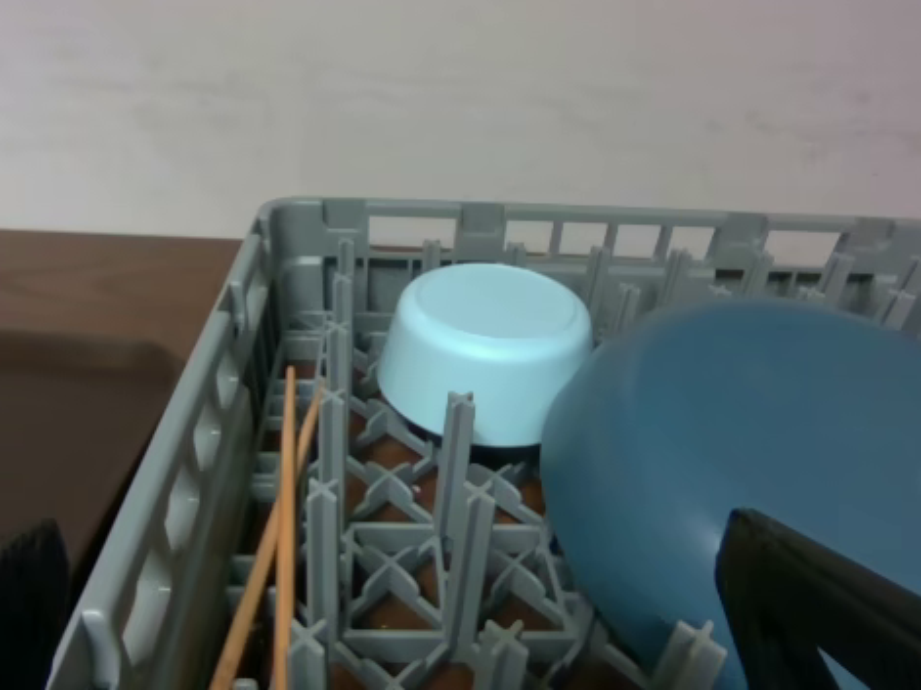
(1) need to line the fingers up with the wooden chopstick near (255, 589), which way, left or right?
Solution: left
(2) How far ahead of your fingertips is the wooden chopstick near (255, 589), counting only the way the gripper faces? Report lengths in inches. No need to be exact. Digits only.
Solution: 5
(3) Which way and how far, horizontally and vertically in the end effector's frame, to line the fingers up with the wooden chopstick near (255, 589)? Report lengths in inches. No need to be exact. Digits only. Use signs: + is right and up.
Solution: (-2, -5)
